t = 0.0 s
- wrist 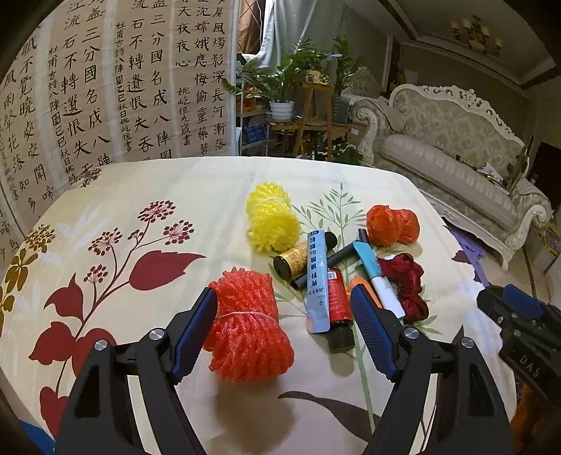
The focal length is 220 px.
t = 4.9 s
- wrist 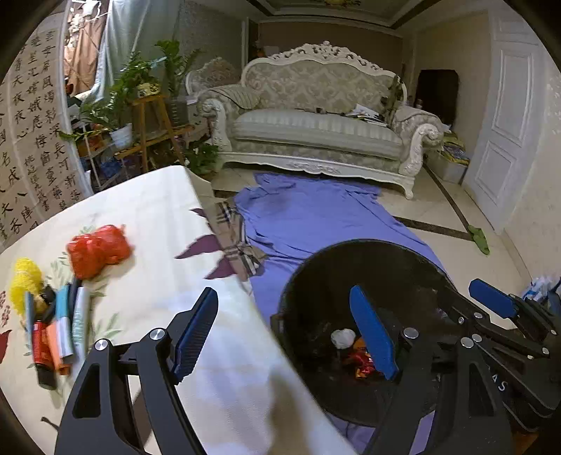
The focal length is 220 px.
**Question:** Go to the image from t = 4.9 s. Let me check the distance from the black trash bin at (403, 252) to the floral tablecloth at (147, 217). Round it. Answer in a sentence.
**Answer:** The straight-line distance between the black trash bin at (403, 252) and the floral tablecloth at (147, 217) is 38 cm.

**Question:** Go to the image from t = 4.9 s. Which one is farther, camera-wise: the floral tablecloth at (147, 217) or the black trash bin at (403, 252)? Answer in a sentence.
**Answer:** Of the floral tablecloth at (147, 217) and the black trash bin at (403, 252), the more distant from the viewpoint is the black trash bin.

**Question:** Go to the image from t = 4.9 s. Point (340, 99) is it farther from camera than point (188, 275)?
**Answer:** Yep.

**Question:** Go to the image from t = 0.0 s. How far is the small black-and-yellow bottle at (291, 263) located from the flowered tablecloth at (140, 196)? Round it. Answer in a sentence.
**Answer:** The distance separating the small black-and-yellow bottle at (291, 263) and the flowered tablecloth at (140, 196) is roughly 28 cm.

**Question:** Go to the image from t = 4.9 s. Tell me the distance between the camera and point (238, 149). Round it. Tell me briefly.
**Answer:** Measured from the camera, point (238, 149) is 156 cm away.

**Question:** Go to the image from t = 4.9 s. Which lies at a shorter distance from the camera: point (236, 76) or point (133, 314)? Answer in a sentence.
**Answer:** Of the two, point (236, 76) and point (133, 314), the one nearest the camera is point (133, 314).

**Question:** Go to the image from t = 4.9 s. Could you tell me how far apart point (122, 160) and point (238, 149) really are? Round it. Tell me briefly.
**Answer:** Straight-line distance, point (122, 160) to point (238, 149): 92 cm.

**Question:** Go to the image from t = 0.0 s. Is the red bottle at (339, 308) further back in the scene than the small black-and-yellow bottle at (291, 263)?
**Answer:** Nope.

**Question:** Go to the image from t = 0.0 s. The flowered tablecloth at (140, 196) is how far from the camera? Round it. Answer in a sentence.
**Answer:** The camera depth at the flowered tablecloth at (140, 196) is 29 cm.

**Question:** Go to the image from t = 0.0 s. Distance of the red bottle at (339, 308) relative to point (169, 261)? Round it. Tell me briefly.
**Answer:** Straight-line distance, point (169, 261) to the red bottle at (339, 308): 17 cm.

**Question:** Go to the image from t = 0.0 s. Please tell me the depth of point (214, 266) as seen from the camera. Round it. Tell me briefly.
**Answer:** In camera coordinates, point (214, 266) has a depth of 20 cm.

